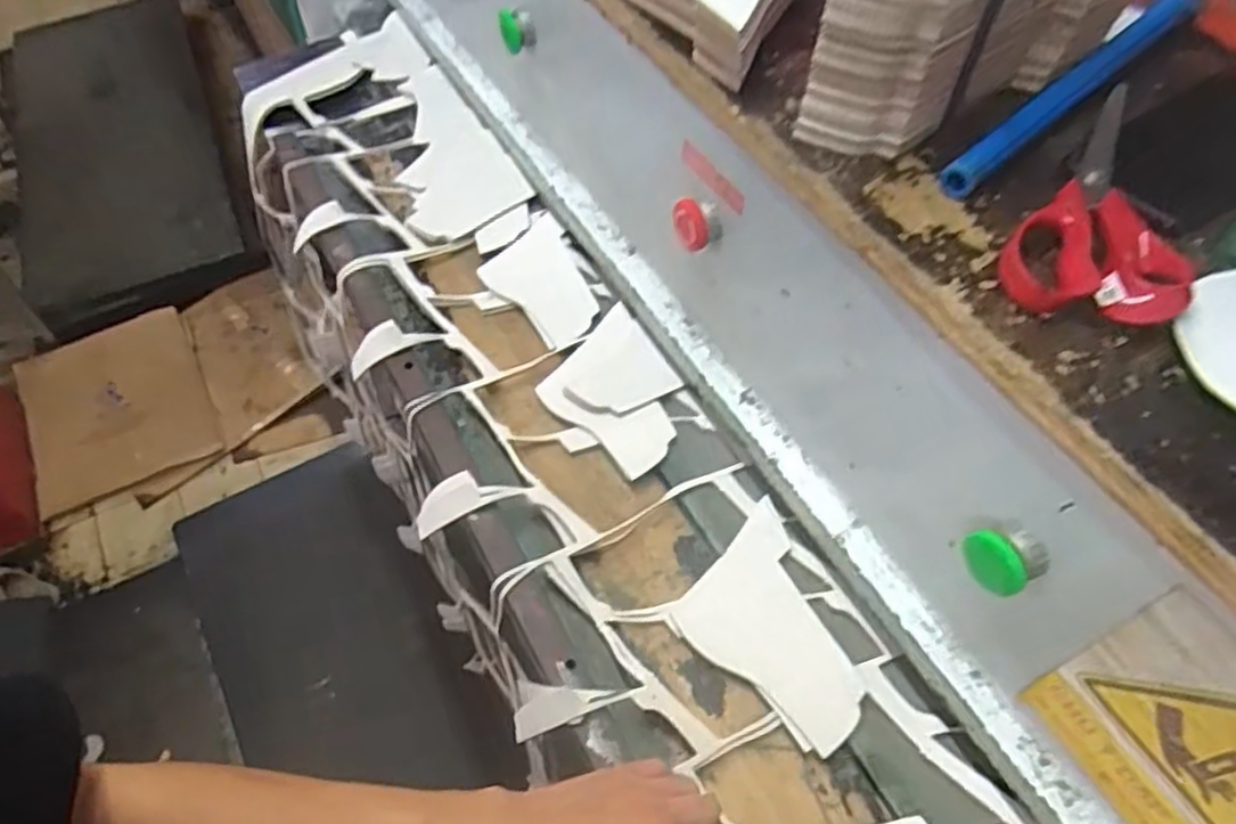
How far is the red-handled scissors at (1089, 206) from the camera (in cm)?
43.5
